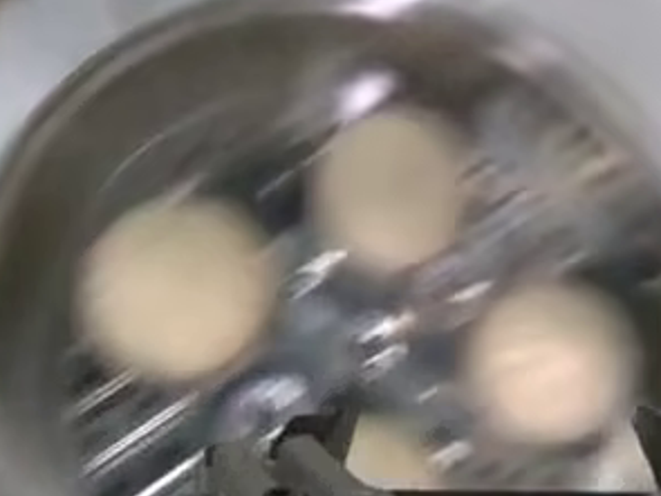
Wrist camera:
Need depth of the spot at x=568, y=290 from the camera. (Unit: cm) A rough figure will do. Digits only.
32
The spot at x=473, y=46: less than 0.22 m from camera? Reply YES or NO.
NO
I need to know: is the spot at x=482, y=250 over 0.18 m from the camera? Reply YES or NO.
YES
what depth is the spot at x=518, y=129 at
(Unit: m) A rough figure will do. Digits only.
0.36
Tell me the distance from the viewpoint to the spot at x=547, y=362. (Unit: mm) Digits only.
304
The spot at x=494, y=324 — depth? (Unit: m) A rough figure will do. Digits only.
0.33
